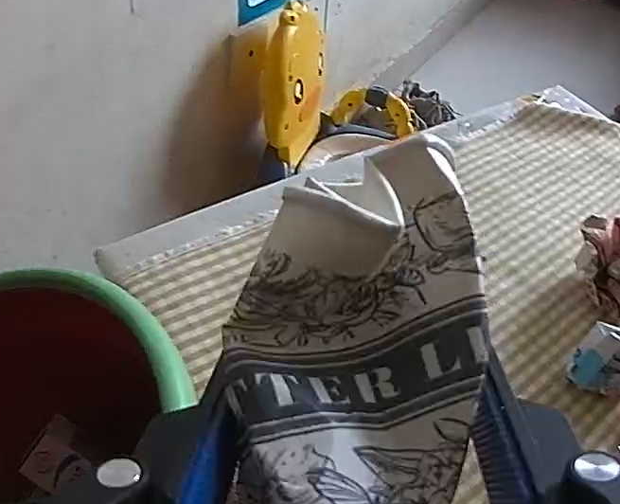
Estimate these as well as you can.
Tell me the distance between the camera and the surface at column 98, row 47. No need to be exact. Use a full sentence.
The surface at column 98, row 47 has a depth from the camera of 57 cm.

Tell me the distance between the camera and the surface at column 516, row 352. No need to be exact. Use a full sentence.
The surface at column 516, row 352 has a depth from the camera of 36 cm.

Tell me the distance between the camera and the surface at column 282, row 247. No need to be exact. Use a full sentence.
The surface at column 282, row 247 has a depth from the camera of 11 cm.

Tell me the distance between the camera and the surface at column 176, row 41. No need to be exact. Use a full sentence.
The surface at column 176, row 41 has a depth from the camera of 68 cm.

Tell me the distance between the camera and the surface at column 291, row 481. No need to be exact. Use a full sentence.
The surface at column 291, row 481 has a depth from the camera of 9 cm.

